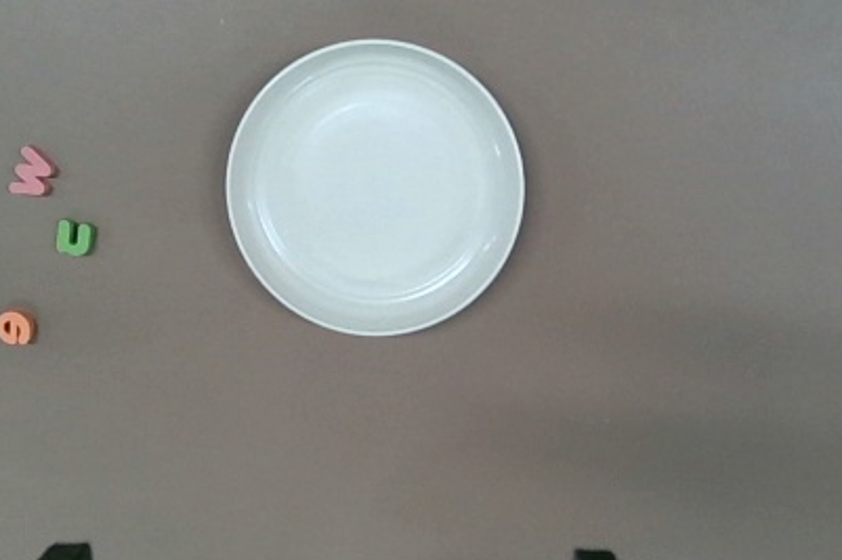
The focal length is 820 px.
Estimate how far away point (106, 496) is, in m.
0.631
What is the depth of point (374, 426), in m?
0.606
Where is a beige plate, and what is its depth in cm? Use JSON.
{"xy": [374, 185], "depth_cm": 55.9}
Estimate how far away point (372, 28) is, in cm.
54.0
